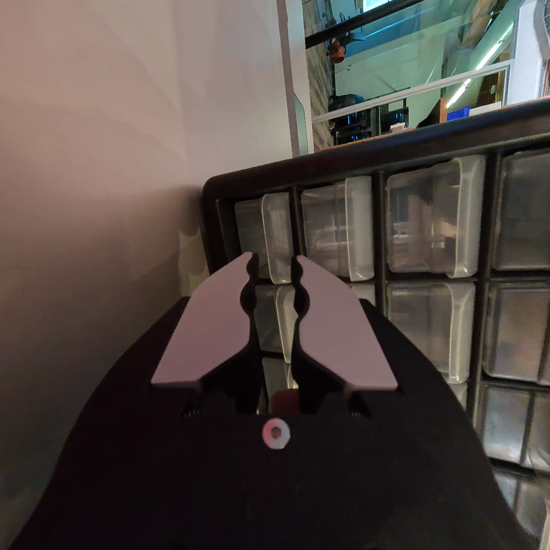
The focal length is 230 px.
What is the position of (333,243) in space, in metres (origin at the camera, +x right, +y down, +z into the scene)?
(0.035, -0.018, 0.137)

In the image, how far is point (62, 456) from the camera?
1.92 inches

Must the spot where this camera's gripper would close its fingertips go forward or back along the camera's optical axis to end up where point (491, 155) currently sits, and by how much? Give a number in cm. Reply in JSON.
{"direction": "back", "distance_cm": 4.1}

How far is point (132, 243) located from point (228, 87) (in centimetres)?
16.8

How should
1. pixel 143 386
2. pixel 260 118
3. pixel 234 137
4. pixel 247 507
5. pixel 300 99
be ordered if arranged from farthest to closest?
pixel 300 99 → pixel 260 118 → pixel 234 137 → pixel 143 386 → pixel 247 507

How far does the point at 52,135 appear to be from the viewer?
0.08 meters

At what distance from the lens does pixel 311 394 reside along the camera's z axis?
0.07 meters

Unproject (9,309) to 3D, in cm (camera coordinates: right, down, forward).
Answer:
(-8.3, 1.1, 7.2)

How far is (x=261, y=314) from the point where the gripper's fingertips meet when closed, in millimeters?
49

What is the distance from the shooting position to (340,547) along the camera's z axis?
0.04m

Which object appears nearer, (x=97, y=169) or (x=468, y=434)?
(x=468, y=434)

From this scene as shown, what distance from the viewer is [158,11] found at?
0.13 m

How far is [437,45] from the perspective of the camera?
14.845ft

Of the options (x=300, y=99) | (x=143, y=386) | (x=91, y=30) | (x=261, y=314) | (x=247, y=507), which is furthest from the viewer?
(x=300, y=99)

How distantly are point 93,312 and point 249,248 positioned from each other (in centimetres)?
9.2

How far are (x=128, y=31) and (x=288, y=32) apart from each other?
370mm

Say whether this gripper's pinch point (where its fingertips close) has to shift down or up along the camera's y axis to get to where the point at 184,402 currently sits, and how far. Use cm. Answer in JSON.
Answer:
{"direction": "down", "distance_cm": 4.2}

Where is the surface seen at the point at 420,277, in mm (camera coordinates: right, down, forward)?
(80, 1, 127)

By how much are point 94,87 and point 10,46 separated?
25mm

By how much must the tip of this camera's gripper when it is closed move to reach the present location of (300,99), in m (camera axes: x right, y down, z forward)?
(0.044, -0.304, 0.269)

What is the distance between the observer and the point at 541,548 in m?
0.13

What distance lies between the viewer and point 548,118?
8.4 cm

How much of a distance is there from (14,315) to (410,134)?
0.535 ft

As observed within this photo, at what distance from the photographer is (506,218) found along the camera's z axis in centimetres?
10.7

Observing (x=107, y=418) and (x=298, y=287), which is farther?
(x=298, y=287)

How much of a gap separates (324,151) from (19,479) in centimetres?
17.1
